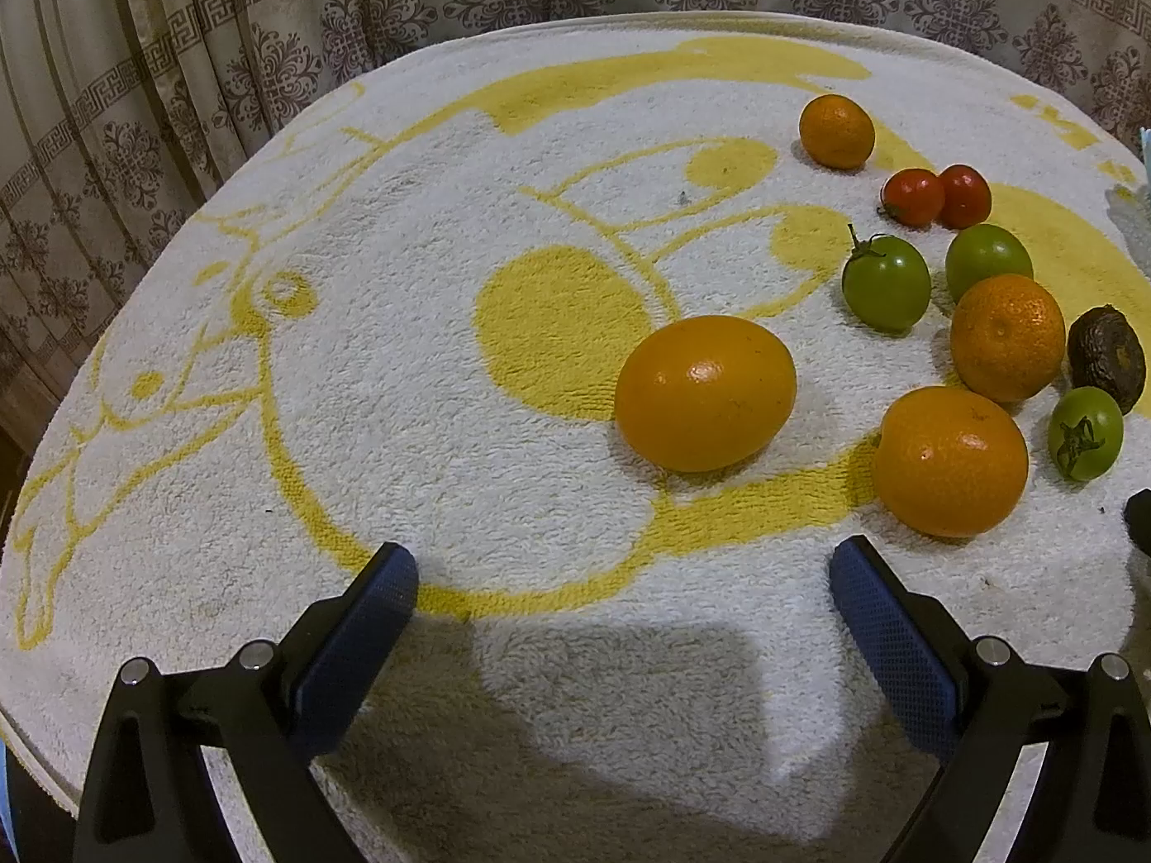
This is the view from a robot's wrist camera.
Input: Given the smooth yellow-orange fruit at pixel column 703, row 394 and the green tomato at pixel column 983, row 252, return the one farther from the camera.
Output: The green tomato.
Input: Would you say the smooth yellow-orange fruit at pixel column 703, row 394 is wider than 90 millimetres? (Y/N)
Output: N.
